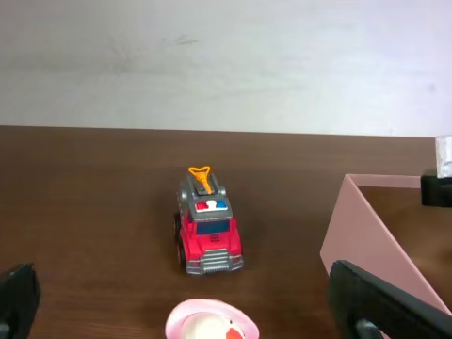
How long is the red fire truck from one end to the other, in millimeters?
107
